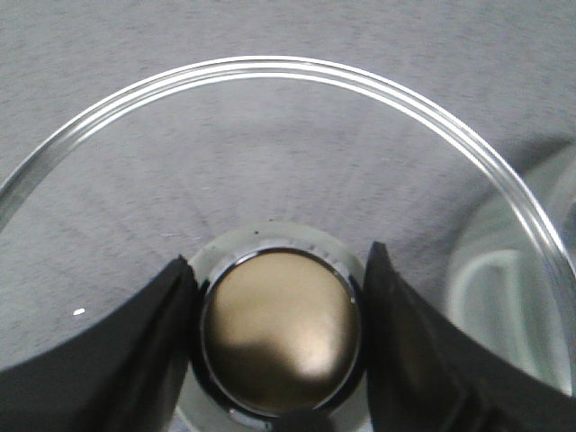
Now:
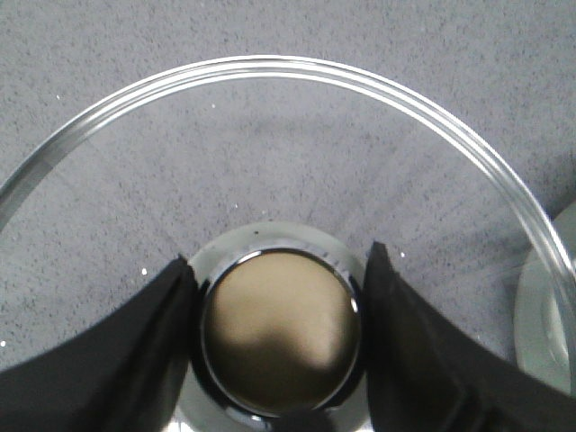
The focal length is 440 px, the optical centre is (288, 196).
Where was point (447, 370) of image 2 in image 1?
on the gripper
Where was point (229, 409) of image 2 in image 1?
moved
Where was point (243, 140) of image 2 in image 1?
[171, 168]
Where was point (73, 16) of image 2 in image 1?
out of view
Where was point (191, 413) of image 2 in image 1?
moved
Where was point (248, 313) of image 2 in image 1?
moved
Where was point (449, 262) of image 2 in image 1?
hidden
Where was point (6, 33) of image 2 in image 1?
out of view
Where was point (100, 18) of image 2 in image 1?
[19, 58]
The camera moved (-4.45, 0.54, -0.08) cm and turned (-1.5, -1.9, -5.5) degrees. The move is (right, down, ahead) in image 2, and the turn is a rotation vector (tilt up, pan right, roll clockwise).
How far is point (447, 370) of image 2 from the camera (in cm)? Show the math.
Match in image 1: it moves with the camera, so can't triangulate
Depth ≈ 7.3 cm
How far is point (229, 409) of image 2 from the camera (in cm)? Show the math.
Match in image 1: it moved, so can't triangulate
Depth ≈ 10.3 cm
